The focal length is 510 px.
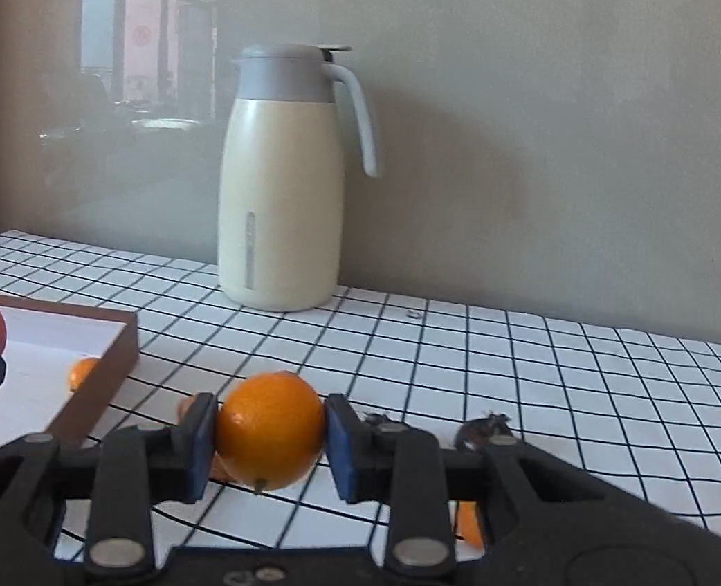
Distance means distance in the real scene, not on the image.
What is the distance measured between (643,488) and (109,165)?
2.415 feet

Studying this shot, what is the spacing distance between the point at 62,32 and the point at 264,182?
1.505 ft

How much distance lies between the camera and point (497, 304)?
616 mm

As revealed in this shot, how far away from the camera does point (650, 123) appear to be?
51.3 cm

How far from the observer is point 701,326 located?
1.870ft

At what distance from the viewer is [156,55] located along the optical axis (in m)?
0.595

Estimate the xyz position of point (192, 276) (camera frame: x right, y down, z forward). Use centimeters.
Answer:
(-20.2, -2.0, 60.2)

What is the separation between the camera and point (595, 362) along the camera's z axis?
492 millimetres

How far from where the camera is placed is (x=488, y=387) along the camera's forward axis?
1.437 feet

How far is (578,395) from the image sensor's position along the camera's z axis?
43.2cm

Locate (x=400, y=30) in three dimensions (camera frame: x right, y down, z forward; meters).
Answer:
(0.055, -0.298, 0.537)

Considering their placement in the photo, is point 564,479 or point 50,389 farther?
point 50,389

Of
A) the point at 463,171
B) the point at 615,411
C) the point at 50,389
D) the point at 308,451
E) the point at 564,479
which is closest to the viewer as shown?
the point at 564,479

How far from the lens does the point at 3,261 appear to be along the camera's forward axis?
57.9 centimetres

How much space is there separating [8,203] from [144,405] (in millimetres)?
605

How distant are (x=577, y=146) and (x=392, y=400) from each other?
36.4cm

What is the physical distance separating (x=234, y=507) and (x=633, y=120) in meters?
0.562

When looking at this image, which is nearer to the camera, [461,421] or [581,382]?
[461,421]

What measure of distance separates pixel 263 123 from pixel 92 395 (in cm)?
29.8

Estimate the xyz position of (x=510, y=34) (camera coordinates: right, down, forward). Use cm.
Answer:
(18.0, -28.6, 51.6)

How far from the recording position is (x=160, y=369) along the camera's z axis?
40.4 centimetres

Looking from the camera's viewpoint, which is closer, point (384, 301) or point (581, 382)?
point (581, 382)

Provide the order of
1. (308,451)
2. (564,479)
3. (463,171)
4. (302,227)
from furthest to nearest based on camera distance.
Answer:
(463,171) → (302,227) → (308,451) → (564,479)
